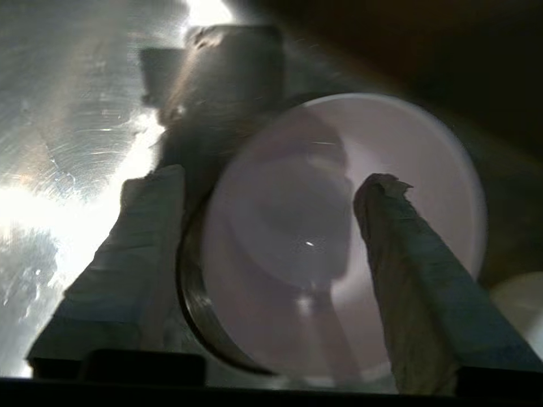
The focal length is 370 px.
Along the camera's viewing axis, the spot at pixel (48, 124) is 14.8 centimetres out.
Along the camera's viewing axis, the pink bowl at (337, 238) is 17.4 centimetres out.
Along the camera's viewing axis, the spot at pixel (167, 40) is 15.8 centimetres out.
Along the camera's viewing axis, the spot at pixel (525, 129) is 20.2 centimetres out.
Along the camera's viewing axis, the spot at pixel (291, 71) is 17.3 centimetres out.
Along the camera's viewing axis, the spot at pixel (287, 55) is 17.6 centimetres out.
